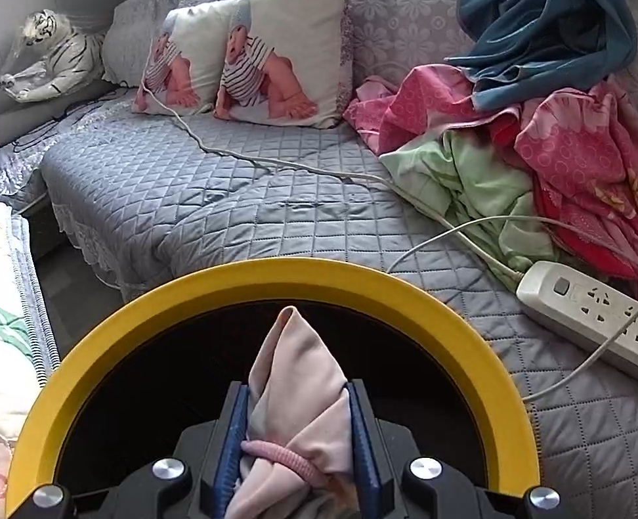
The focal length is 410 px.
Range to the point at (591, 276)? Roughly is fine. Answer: Depth: 13 inches.
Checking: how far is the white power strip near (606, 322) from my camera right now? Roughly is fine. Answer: The depth is 11 inches.
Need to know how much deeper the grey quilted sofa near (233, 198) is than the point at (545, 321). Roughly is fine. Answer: Just about 10 inches.
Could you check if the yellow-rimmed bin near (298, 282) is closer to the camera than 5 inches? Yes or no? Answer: no
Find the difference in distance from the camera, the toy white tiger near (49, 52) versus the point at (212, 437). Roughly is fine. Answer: About 56 inches.
